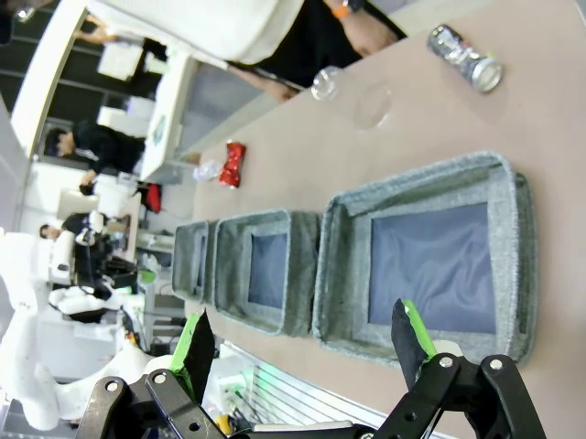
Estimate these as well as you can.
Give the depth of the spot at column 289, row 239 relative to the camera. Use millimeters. 549
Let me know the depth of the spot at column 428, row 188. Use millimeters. 385
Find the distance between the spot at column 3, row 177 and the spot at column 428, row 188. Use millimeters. 5061
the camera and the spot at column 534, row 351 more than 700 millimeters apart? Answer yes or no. No.
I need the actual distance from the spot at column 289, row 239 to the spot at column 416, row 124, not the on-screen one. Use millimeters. 270
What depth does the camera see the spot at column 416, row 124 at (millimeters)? 460
